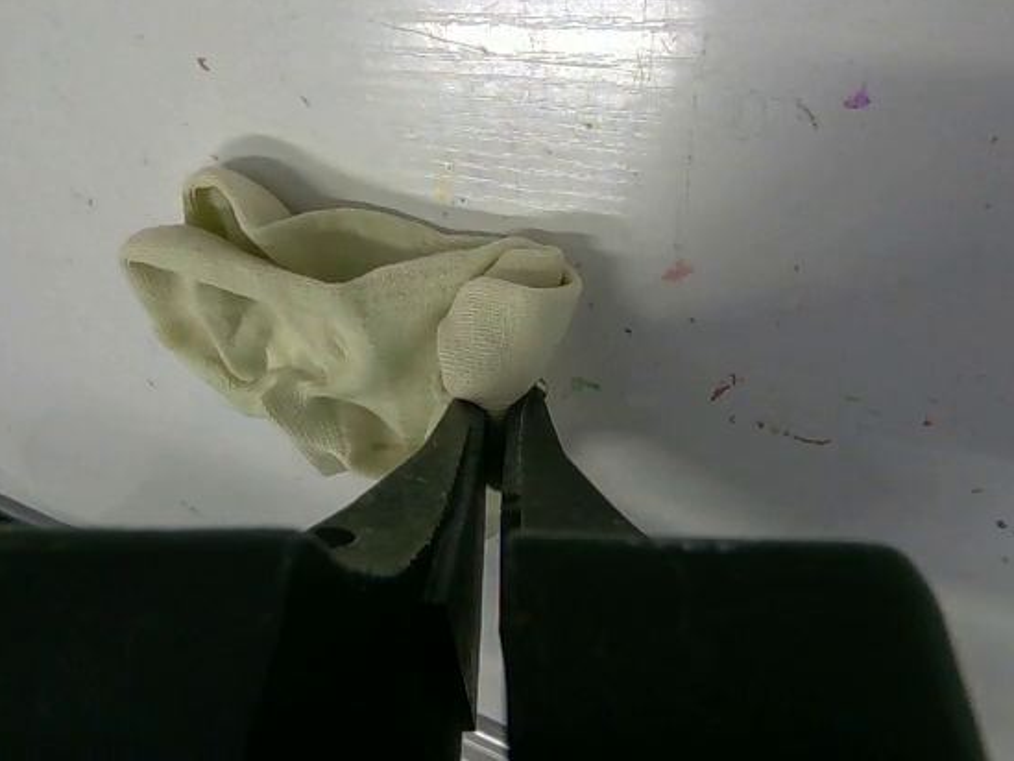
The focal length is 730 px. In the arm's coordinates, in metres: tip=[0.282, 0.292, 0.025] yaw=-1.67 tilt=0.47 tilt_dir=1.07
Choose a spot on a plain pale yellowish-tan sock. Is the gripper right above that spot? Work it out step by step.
Plain pale yellowish-tan sock: at (338, 326)
Where the gripper would land: (532, 360)
Gap right in the picture ≈ -0.035 m
Gap up in the picture ≈ 0.012 m
Picture right, in the arm's axes = (cos(yaw), sin(yaw)) = (cos(-1.67), sin(-1.67)) = (-0.099, -0.995)
Picture up, in the arm's axes = (-sin(yaw), cos(yaw)) = (0.995, -0.099)
Move = gap right × picture right + gap up × picture up = -0.035 × (-0.099, -0.995) + 0.012 × (0.995, -0.099) = (0.015, 0.034) m
Goal = tip + move = (0.282, 0.292) + (0.015, 0.034) = (0.297, 0.326) m
Length of the move = √(0.015² + 0.034²) = 0.037 m
Lined up (within 0.02 m)? 0.037 ≥ 0.02, so no
